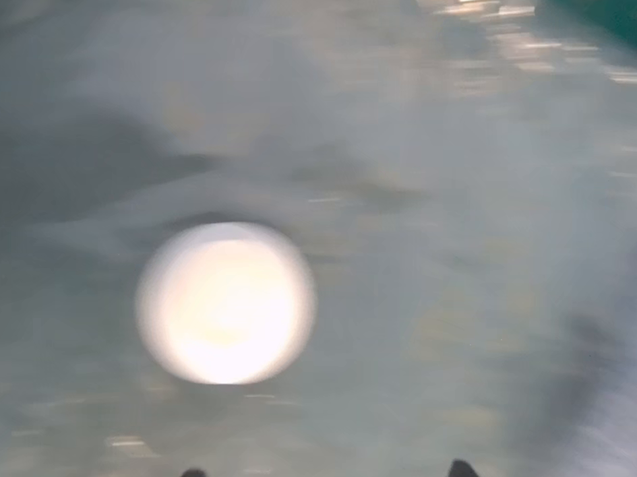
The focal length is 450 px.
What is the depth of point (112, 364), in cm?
14.2
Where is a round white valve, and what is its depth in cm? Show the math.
Position in the image: (226, 303)
Opposite edges: (136, 303), (316, 303)
Span in pixels = 316 - 136 = 180 px
Physical span: about 6.2 cm
Depth = focal length * physical span / span in pixels = 450 * 6.2 / 180 = 15.5 cm
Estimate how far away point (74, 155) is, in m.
0.141
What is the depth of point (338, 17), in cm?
18.3
